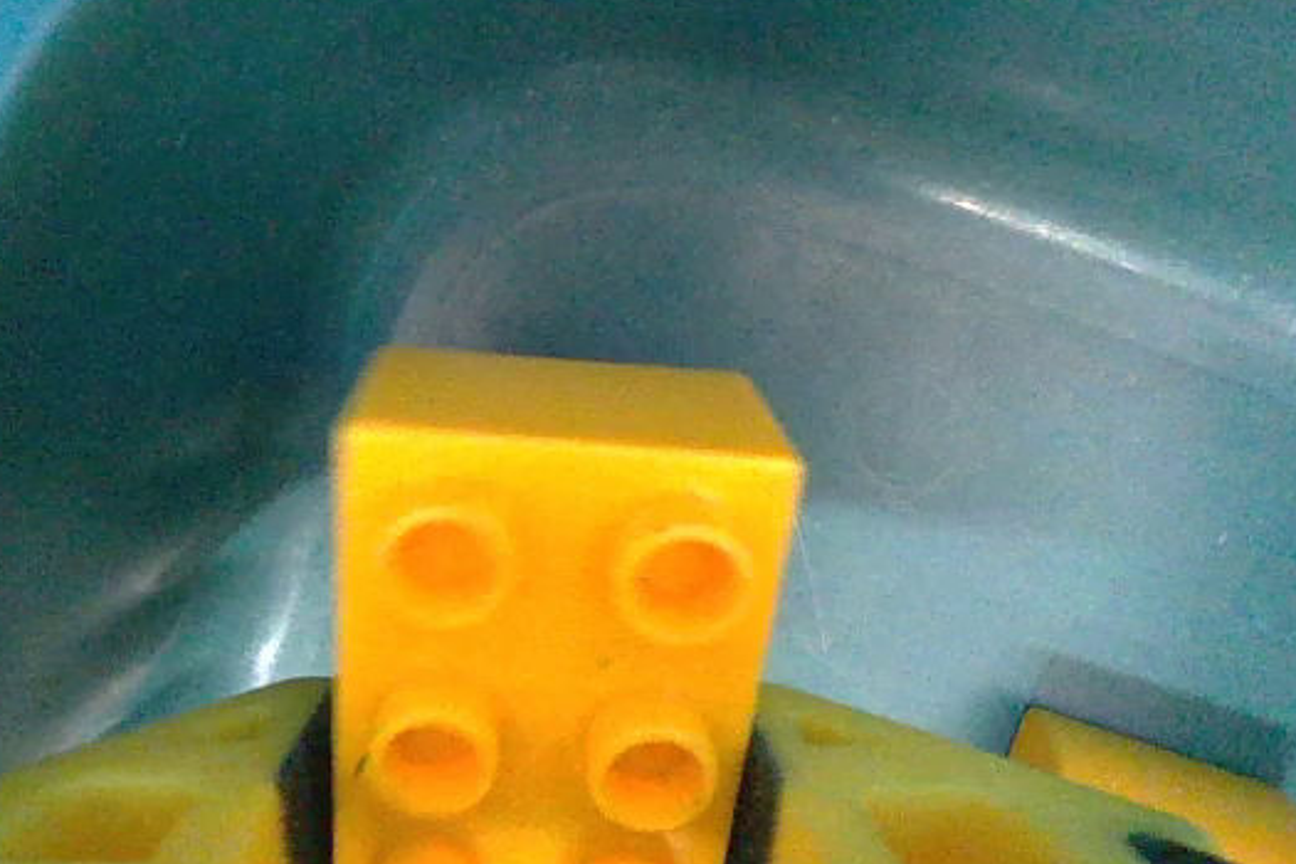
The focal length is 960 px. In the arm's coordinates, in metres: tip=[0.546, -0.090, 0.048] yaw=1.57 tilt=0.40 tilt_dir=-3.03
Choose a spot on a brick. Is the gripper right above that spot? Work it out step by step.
Brick: pixel (561, 628)
Going straight down, the gripper lands at: (528, 729)
Gap right in the picture: about 0.003 m
Gap up in the picture: about 0.016 m
Picture right, in the arm's axes = (cos(yaw), sin(yaw)) = (cos(1.57), sin(1.57)) = (0.001, 1.000)
Picture up, in the arm's axes = (-sin(yaw), cos(yaw)) = (-1.000, 0.001)
Move = gap right * picture right + gap up * picture up = 0.003 * (0.001, 1.000) + 0.016 * (-1.000, 0.001) = (-0.016, 0.003) m
Goal = tip + move = (0.546, -0.090) + (-0.016, 0.003) = (0.530, -0.087) m
Distance to move = sqrt((-0.016)^2 + 0.003^2) = 0.016 m
Lined up (within 0.02 m)? 0.016 < 0.02, so yes
